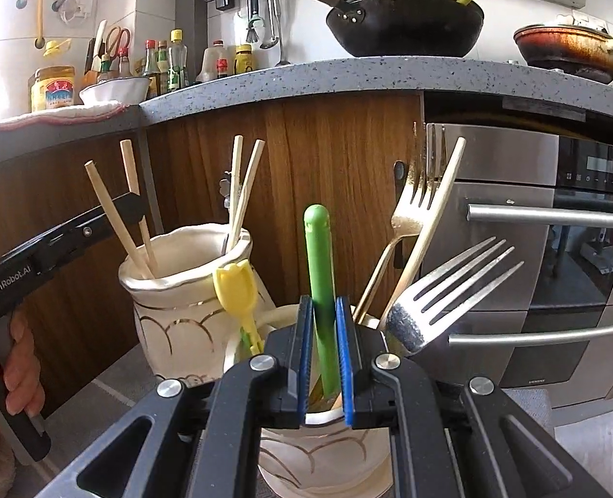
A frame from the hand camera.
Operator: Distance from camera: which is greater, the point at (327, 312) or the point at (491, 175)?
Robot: The point at (491, 175).
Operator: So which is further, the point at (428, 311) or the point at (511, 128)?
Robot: The point at (511, 128).
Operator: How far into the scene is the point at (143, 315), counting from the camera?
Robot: 14.3 centimetres.
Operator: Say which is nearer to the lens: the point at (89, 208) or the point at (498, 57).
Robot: The point at (89, 208).
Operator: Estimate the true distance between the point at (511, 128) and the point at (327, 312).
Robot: 36.2 centimetres.
